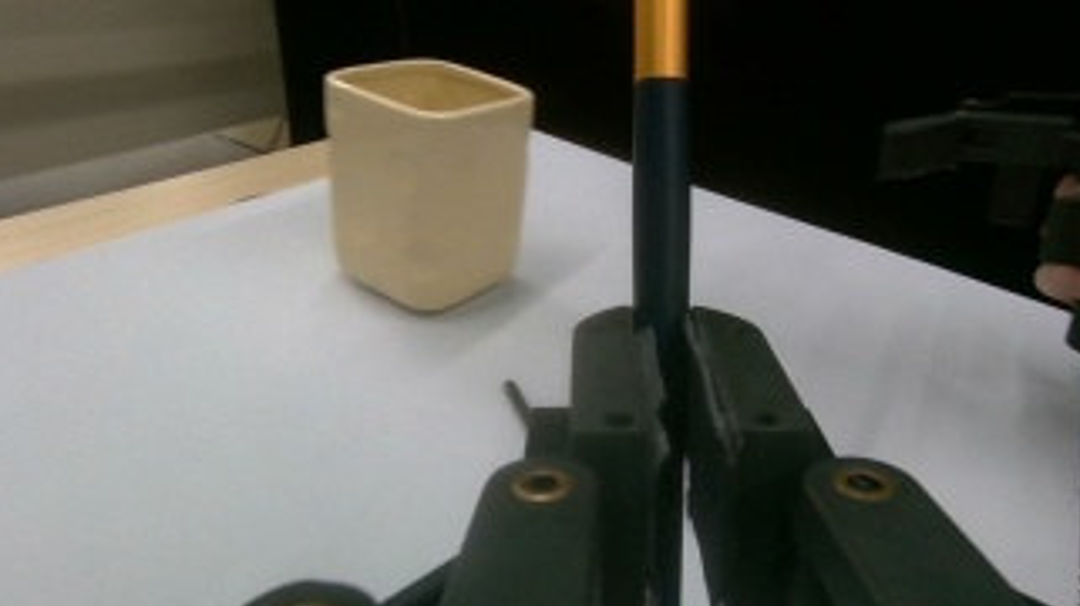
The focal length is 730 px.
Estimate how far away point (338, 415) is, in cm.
31.3
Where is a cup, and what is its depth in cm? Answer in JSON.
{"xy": [425, 119], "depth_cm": 32.5}
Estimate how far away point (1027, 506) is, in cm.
32.9
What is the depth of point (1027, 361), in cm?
44.2
